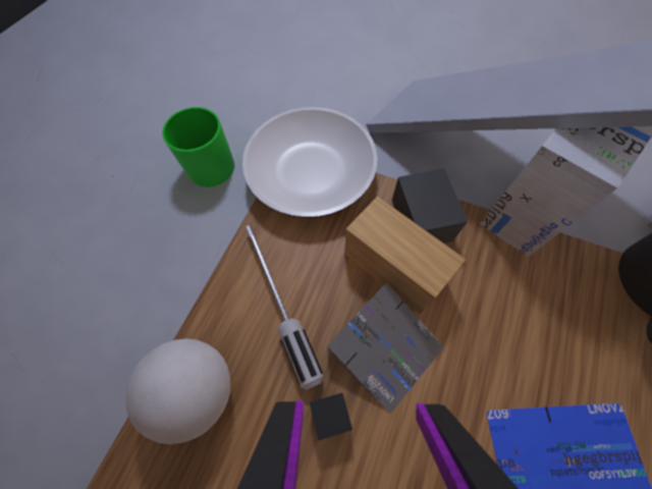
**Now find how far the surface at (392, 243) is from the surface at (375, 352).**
71 mm

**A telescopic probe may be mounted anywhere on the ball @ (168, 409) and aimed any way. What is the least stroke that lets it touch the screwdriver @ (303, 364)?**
37 mm

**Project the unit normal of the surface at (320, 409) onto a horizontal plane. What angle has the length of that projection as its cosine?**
90°

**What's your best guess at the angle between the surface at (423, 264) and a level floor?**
0°

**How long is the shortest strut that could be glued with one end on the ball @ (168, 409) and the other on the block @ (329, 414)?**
48 mm

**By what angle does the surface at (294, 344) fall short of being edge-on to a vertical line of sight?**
83°

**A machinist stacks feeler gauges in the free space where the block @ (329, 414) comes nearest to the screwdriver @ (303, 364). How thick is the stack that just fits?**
8 mm

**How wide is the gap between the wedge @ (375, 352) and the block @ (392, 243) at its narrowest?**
6 mm

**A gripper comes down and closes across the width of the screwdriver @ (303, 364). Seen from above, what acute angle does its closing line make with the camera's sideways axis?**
22°

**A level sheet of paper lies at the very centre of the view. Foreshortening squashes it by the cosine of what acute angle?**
25°

